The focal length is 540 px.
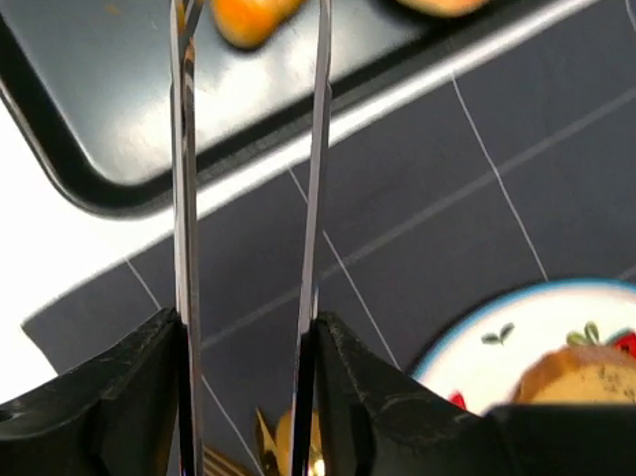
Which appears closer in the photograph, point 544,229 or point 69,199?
point 69,199

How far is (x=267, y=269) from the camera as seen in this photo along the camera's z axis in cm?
29.2

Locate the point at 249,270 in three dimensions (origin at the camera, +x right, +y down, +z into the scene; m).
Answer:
(-0.038, 0.018, 0.291)

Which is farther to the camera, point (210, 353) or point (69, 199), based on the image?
point (210, 353)

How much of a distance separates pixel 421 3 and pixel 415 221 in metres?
0.108

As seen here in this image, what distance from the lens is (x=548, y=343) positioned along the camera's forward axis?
309 mm

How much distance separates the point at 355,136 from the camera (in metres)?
0.290

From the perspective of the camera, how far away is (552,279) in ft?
1.022

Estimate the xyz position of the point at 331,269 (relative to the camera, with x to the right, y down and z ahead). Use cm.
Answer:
(0.7, 1.7, 29.6)

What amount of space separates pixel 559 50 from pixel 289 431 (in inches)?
9.90

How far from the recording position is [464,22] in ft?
0.922

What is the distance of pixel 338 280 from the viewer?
0.976 feet

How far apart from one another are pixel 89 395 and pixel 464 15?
26.6cm

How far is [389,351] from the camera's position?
305mm

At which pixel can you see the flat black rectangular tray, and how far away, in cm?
[44,51], 26.5 cm

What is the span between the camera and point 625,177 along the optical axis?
1.015ft

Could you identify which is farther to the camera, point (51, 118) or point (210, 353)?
point (210, 353)

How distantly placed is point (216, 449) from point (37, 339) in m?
0.118
